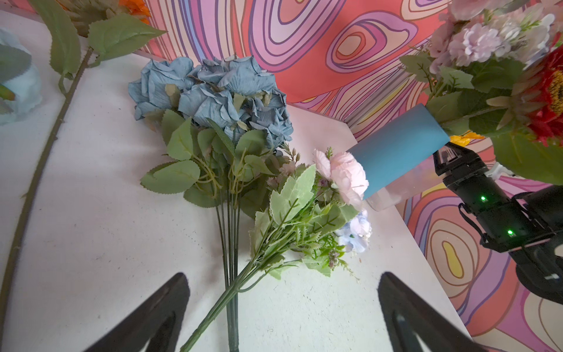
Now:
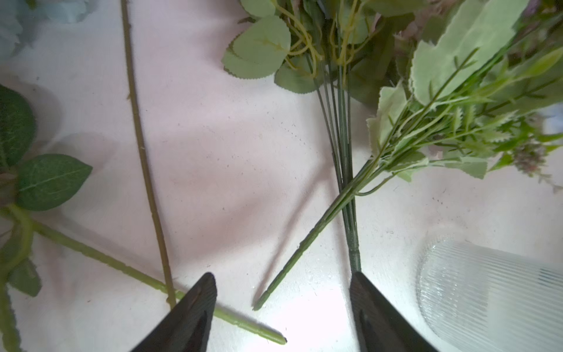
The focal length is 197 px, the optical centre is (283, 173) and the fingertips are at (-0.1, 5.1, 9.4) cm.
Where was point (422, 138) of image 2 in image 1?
[283, 246]
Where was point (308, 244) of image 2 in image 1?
[191, 345]
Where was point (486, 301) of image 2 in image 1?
out of view
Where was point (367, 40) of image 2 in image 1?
[252, 180]
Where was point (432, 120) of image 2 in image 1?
[286, 234]
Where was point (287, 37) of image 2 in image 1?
[197, 172]
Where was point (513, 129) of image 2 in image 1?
[326, 242]
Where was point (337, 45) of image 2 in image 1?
[232, 180]
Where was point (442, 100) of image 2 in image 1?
[288, 222]
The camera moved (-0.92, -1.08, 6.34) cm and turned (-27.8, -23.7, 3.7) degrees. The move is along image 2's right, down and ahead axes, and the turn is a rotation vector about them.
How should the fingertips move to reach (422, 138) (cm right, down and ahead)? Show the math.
Same point in image 1: (283, 246)
Lens distortion: small
Without the rotation = (283, 246) rotated by (27.8, 23.7, -3.7) degrees = (370, 145)
Disparity in x = 370 - 422 = -52 px
Pixels from centre = 370 - 283 = 87 px
Depth = (focal length * move right - pixels from centre * move ahead) / disparity = (197 * (-0.92) - 87 * 6.34) / (-52) = (-181.24 - 551.58) / (-52) = -732.82 / (-52) = 14.1 cm
Right of the camera: about 10.0 cm
Down from the camera: about -2.3 cm
Offset = (right, down, depth) - fingertips = (10.0, -2.3, 14.1) - (-0.1, 5.1, 9.4) = (10.1, -7.4, 4.7) cm
Between the fingers? no
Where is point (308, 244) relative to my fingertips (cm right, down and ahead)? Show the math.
Same point in image 1: (191, 345)
Lens distortion: small, but non-square pixels can throw off triangulation
Depth: about 15.2 cm
Right of the camera: about 2.0 cm
Down from the camera: about 5.1 cm
Offset = (right, down, depth) - fingertips = (2.0, 5.1, 15.2) - (-0.1, 5.1, 9.4) = (2.1, 0.0, 5.8) cm
Between the fingers? no
